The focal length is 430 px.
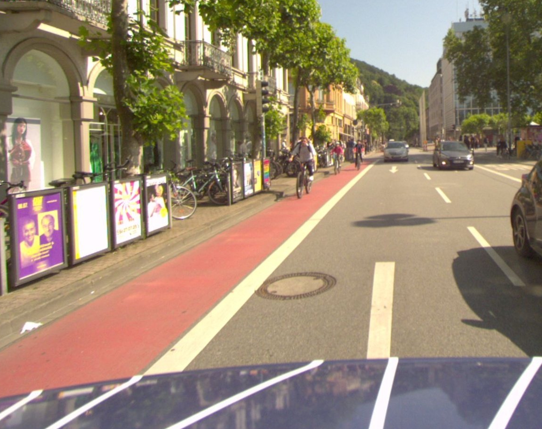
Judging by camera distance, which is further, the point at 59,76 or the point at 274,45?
the point at 274,45

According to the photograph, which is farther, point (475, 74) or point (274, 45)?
point (475, 74)

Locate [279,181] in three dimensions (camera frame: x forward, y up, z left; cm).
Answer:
(1795, 133, -51)

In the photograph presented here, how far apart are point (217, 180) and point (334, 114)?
48.6m

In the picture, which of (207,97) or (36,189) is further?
(207,97)

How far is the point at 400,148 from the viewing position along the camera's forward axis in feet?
101

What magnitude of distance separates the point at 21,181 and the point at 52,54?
3.17 meters

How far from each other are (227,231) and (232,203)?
5.16 feet

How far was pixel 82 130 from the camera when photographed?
13.2m

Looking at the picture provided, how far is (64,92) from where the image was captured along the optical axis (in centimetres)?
1289

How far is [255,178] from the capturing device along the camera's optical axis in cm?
1232

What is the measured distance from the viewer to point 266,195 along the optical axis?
1339 cm

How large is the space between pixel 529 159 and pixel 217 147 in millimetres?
20122

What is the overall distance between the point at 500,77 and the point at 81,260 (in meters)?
36.5

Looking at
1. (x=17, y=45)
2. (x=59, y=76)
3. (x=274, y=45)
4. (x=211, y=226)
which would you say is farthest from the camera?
(x=274, y=45)

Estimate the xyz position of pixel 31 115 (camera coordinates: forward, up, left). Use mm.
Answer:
(12971, 2657, 5868)

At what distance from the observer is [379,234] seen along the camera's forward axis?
749 cm

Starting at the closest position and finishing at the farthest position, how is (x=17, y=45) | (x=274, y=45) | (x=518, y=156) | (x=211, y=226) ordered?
(x=211, y=226) < (x=17, y=45) < (x=274, y=45) < (x=518, y=156)

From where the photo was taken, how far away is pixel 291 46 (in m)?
18.6

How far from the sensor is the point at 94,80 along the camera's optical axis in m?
13.4

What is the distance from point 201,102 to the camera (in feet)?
64.6

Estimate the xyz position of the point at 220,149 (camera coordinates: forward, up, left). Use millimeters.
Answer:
(22708, 3259, 2268)

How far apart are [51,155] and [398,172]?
47.6ft
